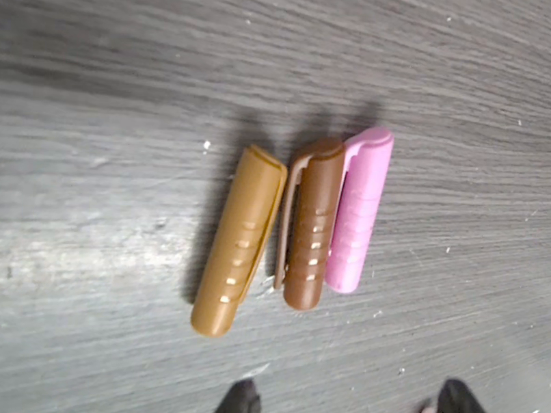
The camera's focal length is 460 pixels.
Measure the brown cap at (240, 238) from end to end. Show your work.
Real size ≈ 5.8 cm
Endpoints: (210, 336), (268, 154)
Apparent size = √((268 − 210)² + (336 − 154)²) = 191 px
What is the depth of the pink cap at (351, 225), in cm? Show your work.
Real size ≈ 5.8 cm
Endpoints: (337, 291), (373, 128)
Apparent size = √((373 − 337)² + (291 − 128)²) = 167 px
Depth = focal length × real size / apparent size = 460 × 5.8 / 167 = 16.0 cm
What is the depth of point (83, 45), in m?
0.102
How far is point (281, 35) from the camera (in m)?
0.126
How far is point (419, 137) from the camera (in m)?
0.173
